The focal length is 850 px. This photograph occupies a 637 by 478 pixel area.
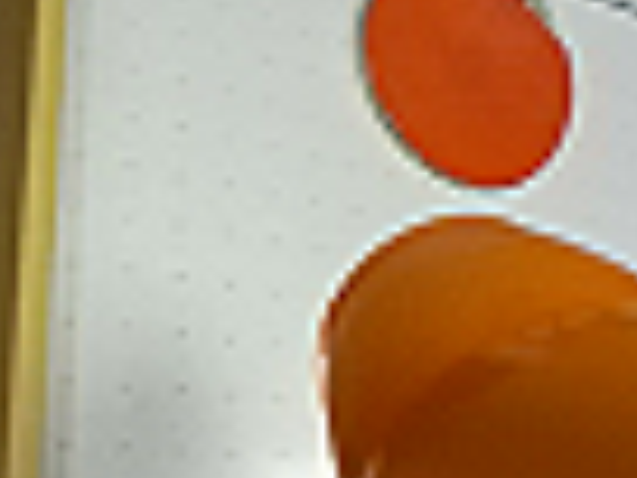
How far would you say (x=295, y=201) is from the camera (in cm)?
43.7

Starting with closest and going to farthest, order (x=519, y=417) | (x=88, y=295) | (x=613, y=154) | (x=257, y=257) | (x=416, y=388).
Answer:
(x=519, y=417) < (x=416, y=388) < (x=88, y=295) < (x=257, y=257) < (x=613, y=154)

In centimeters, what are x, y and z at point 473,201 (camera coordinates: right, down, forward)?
(8.8, -2.2, 50.4)

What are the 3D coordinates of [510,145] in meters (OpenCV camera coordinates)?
(0.114, -0.057, 0.526)

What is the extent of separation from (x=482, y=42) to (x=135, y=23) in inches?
9.00

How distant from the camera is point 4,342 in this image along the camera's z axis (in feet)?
1.096

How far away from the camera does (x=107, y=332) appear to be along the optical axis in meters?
0.360

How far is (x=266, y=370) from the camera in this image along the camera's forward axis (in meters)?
0.399

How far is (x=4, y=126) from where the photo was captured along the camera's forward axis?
0.375m

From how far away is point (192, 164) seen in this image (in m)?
0.409

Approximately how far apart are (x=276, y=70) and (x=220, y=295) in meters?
0.133

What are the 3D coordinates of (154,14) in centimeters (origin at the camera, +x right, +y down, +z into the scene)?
(-8.3, -11.4, 42.3)

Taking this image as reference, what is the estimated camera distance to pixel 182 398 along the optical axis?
0.371 metres

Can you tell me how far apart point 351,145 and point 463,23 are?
0.126m

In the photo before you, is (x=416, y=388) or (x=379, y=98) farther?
(x=379, y=98)

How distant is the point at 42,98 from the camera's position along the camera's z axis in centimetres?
36.0

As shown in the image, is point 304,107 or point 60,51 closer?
point 60,51

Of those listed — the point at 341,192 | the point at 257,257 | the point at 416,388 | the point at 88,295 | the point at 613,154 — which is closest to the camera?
the point at 416,388

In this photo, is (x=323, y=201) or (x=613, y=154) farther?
(x=613, y=154)

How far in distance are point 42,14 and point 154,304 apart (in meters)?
0.141

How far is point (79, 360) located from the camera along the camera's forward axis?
13.77 inches

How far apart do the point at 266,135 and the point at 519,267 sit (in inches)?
12.08

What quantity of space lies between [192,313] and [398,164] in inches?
6.32
